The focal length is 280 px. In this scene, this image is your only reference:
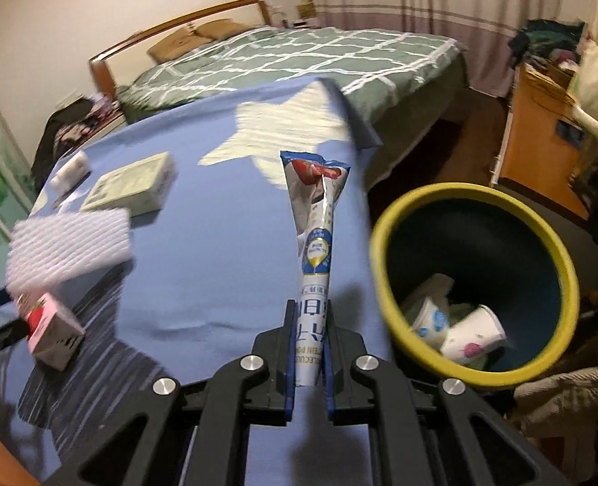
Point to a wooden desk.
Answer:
(537,134)

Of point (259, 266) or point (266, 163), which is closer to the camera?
point (259, 266)

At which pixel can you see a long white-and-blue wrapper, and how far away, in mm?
(316, 225), 112 mm

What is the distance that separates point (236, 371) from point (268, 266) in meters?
0.13

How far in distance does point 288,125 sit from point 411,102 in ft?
3.04

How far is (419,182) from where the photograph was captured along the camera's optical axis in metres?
1.38

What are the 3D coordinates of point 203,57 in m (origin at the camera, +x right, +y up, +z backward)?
(-0.726, 1.379, -1.669)

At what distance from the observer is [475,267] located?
0.33 metres

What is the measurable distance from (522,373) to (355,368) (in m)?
0.19

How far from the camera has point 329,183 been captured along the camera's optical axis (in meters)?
0.12

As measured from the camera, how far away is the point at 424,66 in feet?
3.35

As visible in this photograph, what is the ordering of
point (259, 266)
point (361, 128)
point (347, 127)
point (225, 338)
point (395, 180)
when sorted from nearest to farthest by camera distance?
point (225, 338)
point (259, 266)
point (347, 127)
point (361, 128)
point (395, 180)

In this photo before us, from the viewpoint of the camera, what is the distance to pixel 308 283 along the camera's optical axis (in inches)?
4.03

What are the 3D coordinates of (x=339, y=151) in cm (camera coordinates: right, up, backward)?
(4.3, 9.8, -28.6)

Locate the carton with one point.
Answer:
(48, 329)

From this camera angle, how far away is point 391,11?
2.01 meters

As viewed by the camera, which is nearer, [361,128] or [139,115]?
[361,128]

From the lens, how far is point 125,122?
1.67 meters

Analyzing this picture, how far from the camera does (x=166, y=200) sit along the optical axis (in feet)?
0.93

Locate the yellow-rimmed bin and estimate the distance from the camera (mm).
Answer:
(382,261), 241 mm

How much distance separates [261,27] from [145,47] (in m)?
1.08
